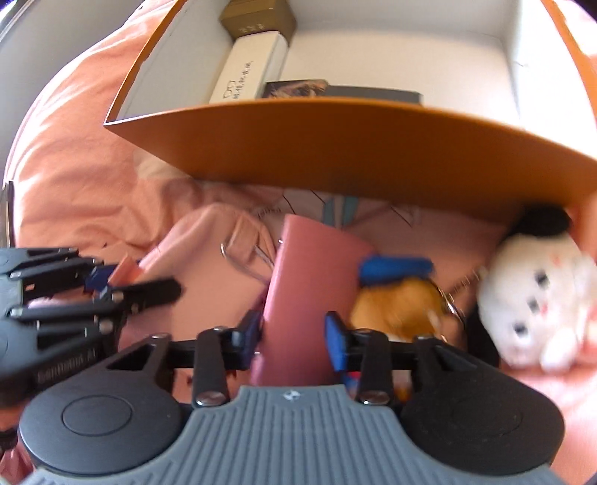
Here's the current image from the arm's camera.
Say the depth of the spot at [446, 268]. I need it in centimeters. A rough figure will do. 17
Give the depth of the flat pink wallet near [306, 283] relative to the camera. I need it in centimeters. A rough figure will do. 13
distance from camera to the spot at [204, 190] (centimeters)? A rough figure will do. 23
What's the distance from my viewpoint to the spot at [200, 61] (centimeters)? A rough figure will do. 21
